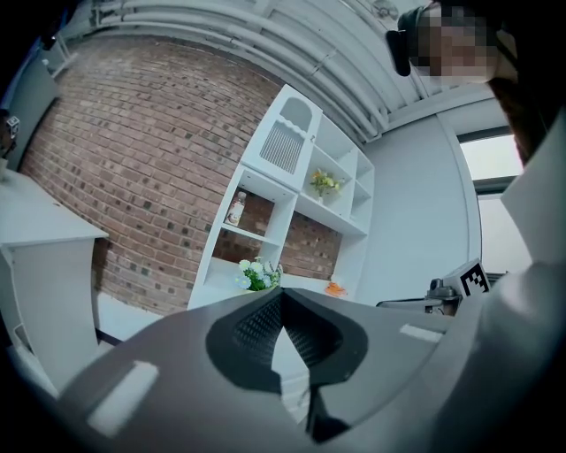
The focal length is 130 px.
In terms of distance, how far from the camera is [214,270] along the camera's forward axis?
63.6 centimetres

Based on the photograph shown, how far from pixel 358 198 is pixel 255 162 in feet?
3.177

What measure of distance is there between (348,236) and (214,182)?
1.094 m

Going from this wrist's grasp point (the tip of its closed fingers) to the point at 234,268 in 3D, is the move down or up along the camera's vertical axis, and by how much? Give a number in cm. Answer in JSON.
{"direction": "down", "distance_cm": 18.9}

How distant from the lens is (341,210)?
2.825ft

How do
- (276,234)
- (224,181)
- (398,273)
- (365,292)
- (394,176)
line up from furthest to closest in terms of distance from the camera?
(394,176) > (365,292) > (398,273) > (224,181) > (276,234)

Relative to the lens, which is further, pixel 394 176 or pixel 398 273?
pixel 394 176

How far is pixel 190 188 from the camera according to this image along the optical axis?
0.659 meters

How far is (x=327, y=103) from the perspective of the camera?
1.175m

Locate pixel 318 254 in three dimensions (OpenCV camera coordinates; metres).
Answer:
(0.307, 0.256, 1.112)

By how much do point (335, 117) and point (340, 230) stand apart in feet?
4.645

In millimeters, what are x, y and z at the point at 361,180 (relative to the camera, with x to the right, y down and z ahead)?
(731, -417, 1116)

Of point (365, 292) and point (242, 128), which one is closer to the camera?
point (242, 128)

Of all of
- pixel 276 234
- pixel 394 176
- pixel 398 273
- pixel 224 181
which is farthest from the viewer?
pixel 394 176

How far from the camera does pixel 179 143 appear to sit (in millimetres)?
607

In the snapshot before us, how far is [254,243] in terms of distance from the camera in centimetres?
83.9

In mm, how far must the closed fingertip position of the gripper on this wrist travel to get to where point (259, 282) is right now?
322

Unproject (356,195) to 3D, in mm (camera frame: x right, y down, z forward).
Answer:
(624, -250, 1036)

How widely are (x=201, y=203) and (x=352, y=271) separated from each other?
44.92 inches

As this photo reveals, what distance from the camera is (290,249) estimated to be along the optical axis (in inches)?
38.31

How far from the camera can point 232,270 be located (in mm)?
685

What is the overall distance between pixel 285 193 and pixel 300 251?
0.541 metres

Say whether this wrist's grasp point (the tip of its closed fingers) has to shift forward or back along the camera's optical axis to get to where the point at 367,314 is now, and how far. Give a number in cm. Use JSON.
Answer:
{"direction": "back", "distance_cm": 6.0}

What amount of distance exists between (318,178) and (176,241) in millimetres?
944

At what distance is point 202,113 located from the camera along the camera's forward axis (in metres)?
0.654

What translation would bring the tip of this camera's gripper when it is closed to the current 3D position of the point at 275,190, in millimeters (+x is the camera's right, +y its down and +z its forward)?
(-44, -217, 522)
